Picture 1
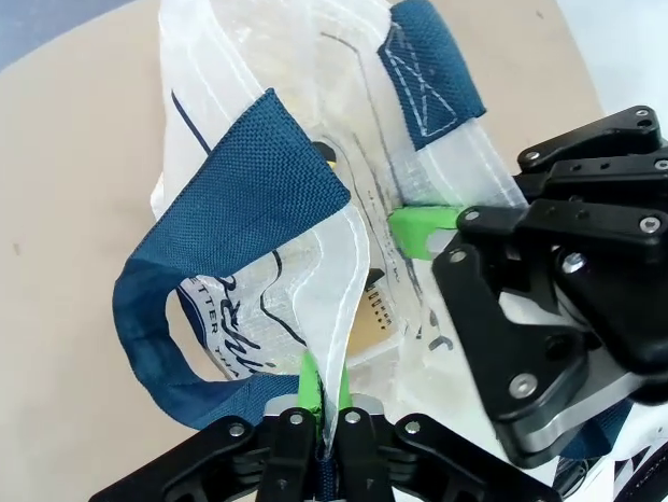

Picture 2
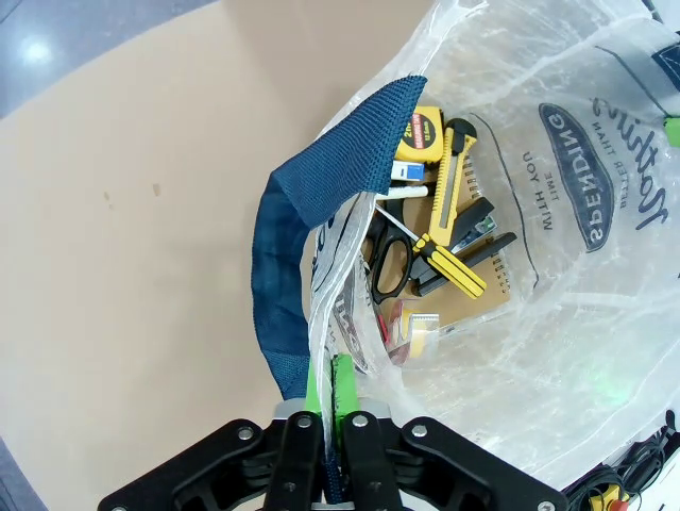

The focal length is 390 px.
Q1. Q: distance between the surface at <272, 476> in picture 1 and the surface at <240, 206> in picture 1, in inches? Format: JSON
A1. {"answer_in": 3.0}

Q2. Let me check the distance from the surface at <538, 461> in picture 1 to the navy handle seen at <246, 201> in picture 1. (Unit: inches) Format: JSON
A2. {"answer_in": 4.1}

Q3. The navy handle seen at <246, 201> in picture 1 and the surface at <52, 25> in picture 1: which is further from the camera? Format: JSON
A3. {"answer": "surface at <52, 25> in picture 1"}

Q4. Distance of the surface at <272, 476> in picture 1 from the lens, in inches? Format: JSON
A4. {"answer_in": 3.0}

